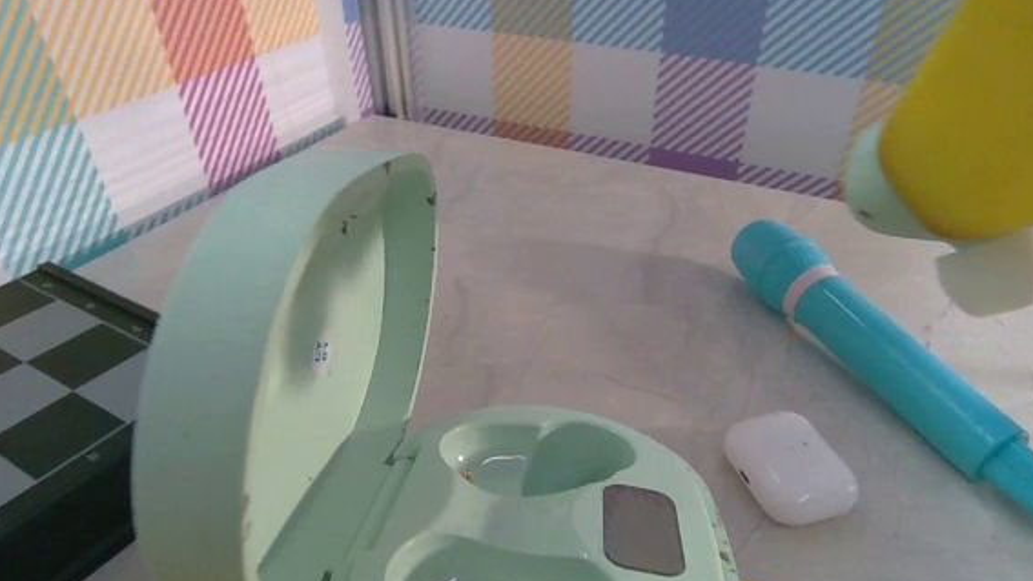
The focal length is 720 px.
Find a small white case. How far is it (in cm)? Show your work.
Pixel: (795, 474)
Edges: (751, 420), (829, 518)
Apparent span = √((829 − 751)² + (518 − 420)²) = 125 px
Physical span ≈ 5.6 cm
Depth = focal length × physical span / apparent span = 720 × 5.6 / 125 = 32.3 cm
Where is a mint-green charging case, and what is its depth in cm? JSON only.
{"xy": [523, 572], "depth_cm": 7.1}
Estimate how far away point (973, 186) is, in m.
0.07
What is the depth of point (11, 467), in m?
0.28
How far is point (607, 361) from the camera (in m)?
0.41
